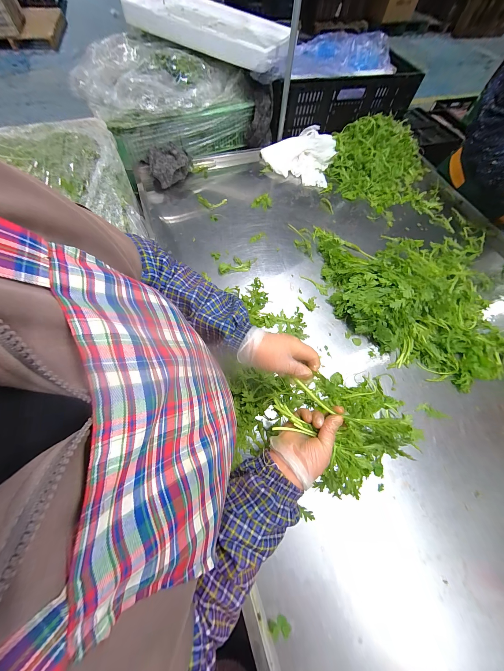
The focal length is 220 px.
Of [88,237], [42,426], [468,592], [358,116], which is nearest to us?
[42,426]

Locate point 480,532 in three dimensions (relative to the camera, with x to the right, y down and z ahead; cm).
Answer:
(41.6, 35.9, 40.0)

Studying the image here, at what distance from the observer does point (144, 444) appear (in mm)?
159

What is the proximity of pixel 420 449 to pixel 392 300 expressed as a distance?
1.048 feet

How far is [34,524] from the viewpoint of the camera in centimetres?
9.2

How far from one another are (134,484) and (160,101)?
1.02m

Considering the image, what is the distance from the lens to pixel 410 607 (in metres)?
0.35

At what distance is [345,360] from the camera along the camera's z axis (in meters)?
0.53

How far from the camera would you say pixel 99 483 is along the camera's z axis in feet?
0.41

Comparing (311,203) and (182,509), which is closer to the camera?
(182,509)

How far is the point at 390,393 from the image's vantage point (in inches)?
19.78

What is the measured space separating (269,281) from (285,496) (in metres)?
0.49

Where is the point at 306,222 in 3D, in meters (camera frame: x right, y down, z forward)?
(0.176, -0.368, 0.711)

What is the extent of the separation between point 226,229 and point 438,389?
71.1 centimetres

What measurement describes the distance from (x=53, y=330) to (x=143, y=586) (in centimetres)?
17.2

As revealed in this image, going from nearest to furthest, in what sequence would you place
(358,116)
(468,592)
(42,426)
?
(42,426)
(468,592)
(358,116)

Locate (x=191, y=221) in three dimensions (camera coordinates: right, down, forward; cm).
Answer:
(-19.7, -36.8, 70.7)

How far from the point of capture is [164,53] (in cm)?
71.7

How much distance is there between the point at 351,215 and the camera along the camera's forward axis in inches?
29.04

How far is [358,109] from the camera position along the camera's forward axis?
2.835 feet

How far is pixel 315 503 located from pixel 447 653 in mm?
265

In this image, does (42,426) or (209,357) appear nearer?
(42,426)

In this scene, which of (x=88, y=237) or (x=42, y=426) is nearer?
(x=42, y=426)
